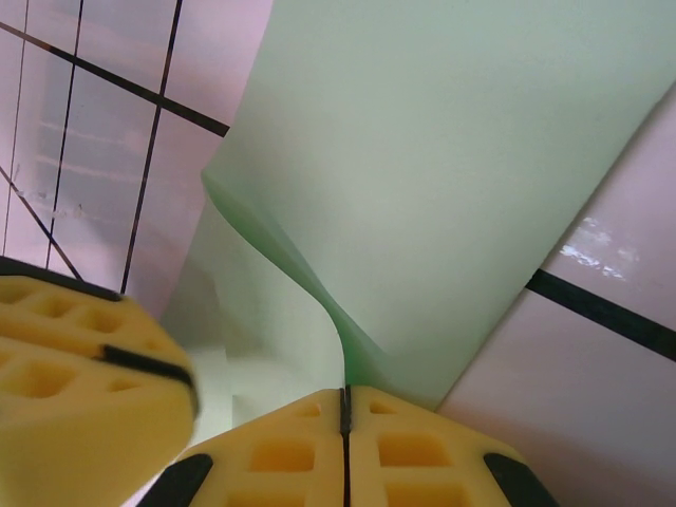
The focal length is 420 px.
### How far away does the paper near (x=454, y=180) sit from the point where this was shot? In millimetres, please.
81

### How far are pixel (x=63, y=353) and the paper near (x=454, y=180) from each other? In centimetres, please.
8.9

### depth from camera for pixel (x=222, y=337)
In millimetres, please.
132

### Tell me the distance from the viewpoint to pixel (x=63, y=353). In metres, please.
0.089

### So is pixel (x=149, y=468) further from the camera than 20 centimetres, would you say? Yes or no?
No.

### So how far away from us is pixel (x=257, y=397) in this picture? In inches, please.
4.8

